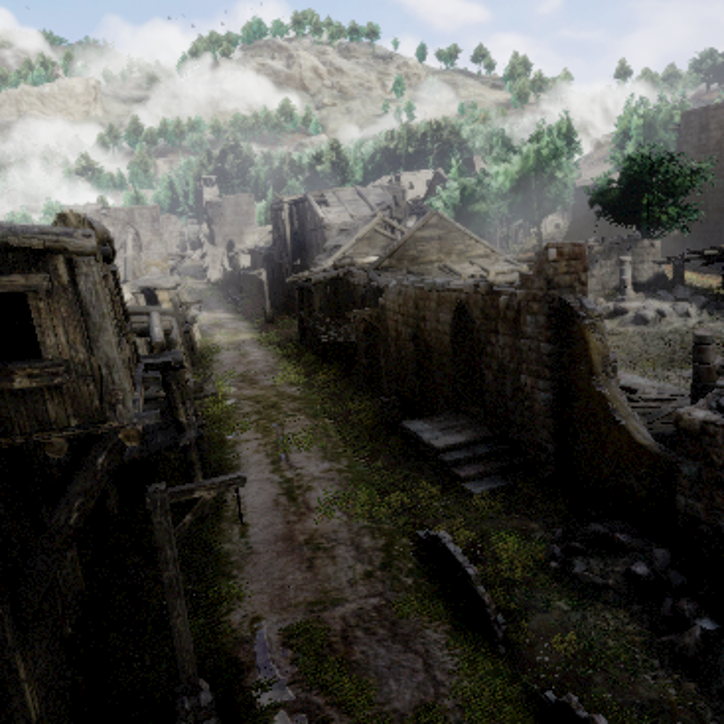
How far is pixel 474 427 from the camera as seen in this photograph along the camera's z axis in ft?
71.6

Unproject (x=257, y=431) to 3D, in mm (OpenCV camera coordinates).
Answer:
(-4189, 2740, 25103)

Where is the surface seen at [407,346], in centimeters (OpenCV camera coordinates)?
(185, -66, 2608)

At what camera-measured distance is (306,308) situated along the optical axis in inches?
1643

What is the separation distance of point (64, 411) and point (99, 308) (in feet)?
5.03

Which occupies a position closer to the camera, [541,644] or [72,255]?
[72,255]

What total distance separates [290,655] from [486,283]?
12373 millimetres

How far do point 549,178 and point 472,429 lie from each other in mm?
29718

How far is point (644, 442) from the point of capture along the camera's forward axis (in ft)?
49.5

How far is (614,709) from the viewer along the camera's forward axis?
34.8ft

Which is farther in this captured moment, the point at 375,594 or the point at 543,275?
the point at 543,275

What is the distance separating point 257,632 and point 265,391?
61.7ft

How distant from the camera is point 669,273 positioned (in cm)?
3922

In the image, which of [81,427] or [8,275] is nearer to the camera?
[8,275]

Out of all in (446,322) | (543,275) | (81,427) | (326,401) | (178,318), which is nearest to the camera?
(81,427)

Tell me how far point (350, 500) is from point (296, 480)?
2633 mm

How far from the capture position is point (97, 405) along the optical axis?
887 centimetres

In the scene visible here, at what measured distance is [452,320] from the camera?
22590mm

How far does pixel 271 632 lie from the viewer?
514 inches

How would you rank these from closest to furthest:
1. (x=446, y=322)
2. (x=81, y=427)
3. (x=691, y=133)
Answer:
(x=81, y=427)
(x=446, y=322)
(x=691, y=133)

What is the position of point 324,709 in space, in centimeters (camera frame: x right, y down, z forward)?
(-67, 605, 1111)

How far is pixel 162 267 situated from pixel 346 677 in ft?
172

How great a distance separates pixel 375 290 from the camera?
1395 inches
